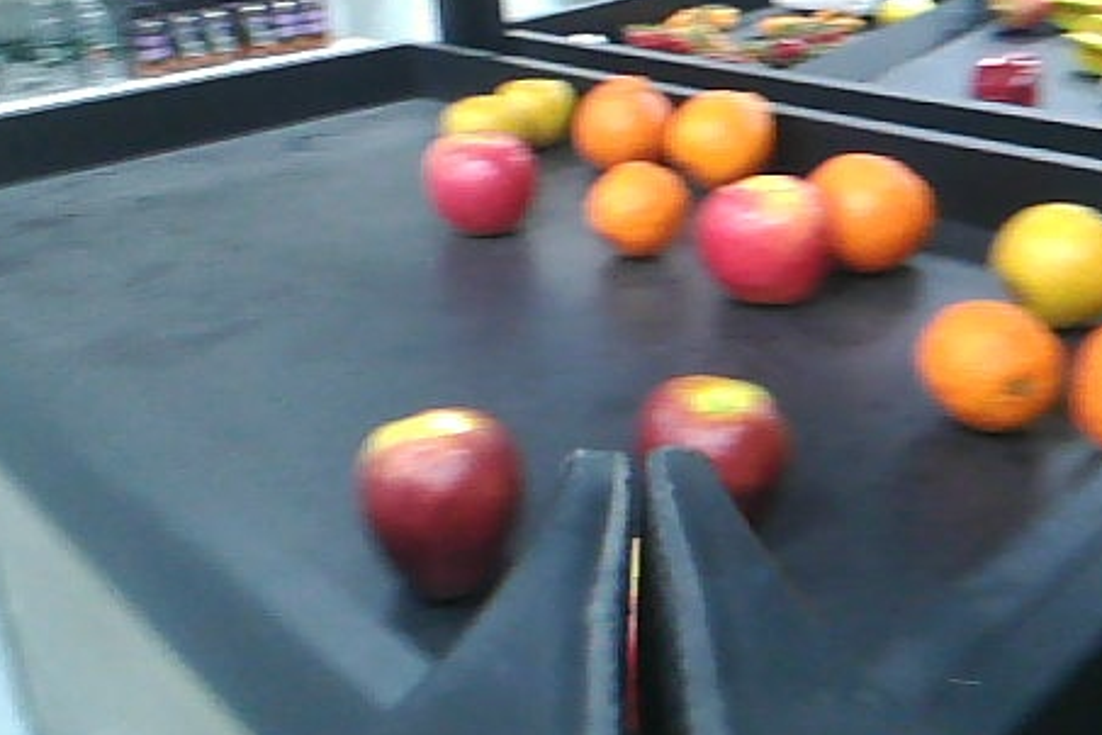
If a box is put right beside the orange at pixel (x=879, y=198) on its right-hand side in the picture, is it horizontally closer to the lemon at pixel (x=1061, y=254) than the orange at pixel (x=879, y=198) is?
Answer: yes
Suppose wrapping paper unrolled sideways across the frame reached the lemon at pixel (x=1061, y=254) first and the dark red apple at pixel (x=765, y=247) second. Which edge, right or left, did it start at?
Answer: right
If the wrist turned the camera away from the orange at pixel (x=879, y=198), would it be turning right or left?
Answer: left
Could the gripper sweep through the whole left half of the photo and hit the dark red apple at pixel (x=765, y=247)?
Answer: no
